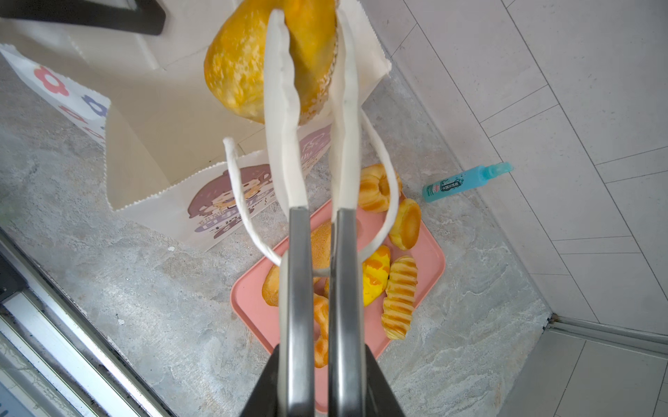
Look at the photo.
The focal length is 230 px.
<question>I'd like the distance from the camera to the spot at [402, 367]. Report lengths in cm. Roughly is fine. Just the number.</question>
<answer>46</answer>
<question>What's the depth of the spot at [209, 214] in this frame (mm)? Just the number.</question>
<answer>215</answer>
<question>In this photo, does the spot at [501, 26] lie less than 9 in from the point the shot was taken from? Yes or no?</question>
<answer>no</answer>
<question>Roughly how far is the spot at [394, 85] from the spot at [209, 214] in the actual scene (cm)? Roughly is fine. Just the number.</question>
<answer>51</answer>
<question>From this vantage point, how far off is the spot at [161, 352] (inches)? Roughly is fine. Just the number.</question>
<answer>14</answer>
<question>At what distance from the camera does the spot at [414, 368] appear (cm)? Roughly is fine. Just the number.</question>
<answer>47</answer>
